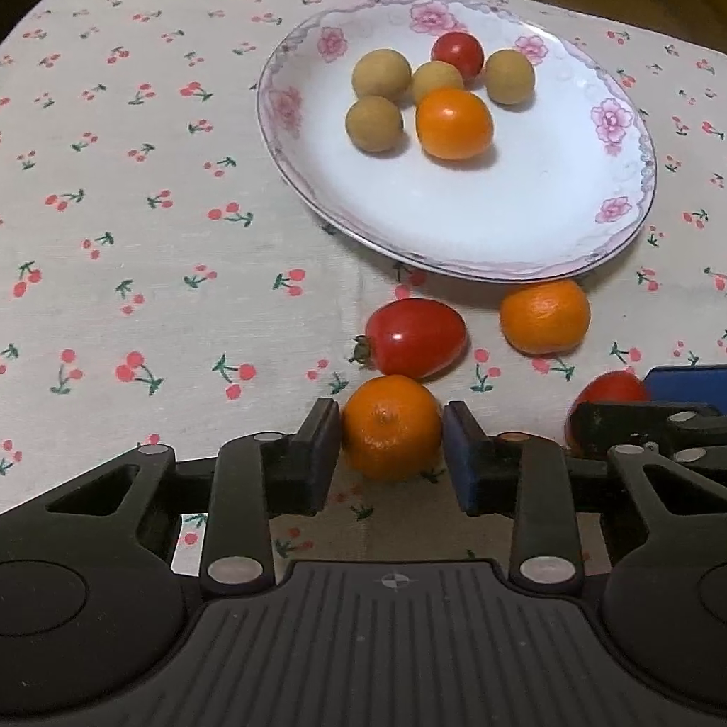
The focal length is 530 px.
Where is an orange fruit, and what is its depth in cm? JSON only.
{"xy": [390, 421], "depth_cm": 14.9}
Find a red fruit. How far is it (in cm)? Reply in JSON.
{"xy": [414, 339], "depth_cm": 17.9}
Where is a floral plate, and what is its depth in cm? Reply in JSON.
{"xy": [559, 195], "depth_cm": 24.1}
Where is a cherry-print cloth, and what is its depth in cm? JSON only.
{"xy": [91, 268], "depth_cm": 19.2}
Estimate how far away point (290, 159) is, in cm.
19.7
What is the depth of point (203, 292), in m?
0.197
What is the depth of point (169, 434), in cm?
17.0
